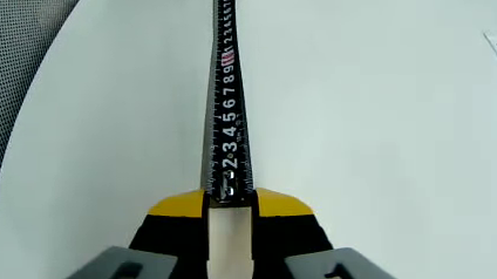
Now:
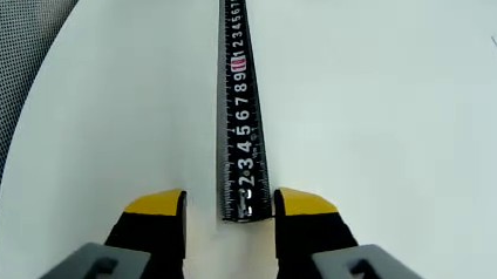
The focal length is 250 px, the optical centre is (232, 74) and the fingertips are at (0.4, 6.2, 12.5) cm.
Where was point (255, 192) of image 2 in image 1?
[238, 192]
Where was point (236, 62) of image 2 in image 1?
[225, 57]
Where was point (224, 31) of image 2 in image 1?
[216, 30]
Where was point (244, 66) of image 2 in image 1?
[232, 59]
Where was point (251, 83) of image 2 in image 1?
[238, 74]
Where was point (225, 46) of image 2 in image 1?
[217, 44]
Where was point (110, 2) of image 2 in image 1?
[108, 6]
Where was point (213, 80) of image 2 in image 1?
[205, 75]
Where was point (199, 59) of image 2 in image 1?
[193, 57]
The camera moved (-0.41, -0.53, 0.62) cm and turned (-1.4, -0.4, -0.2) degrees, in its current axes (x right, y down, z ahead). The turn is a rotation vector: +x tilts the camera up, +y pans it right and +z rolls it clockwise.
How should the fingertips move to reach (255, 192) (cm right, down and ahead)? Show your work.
Same point in image 1: (238, 192)
Lens distortion: too large to triangulate
Estimated depth ≈ 11.7 cm
Right of the camera ≈ 1.2 cm
Down from the camera ≈ 6.0 cm
From the fingertips = (right, down, depth) - fingertips = (1.2, 6.0, 11.7) - (0.4, 6.2, 12.5) = (0.8, -0.2, -0.8) cm
Would closing now pinch that exact spot? yes
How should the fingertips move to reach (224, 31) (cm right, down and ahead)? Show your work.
Same point in image 1: (216, 30)
Lens distortion: small
With the camera's turn undone = (216, 30) rotated by (1.4, 0.4, 0.2) degrees = (218, 24)
Shift in y = 24 - 31 = -7 px, too small to triangulate
Estimated depth ≈ 20.0 cm
Right of the camera ≈ -0.6 cm
Down from the camera ≈ -3.6 cm
From the fingertips = (right, down, depth) - fingertips = (-0.6, -3.6, 20.0) - (0.4, 6.2, 12.5) = (-1.0, -9.8, 7.5) cm
Would closing now pinch that exact spot? no
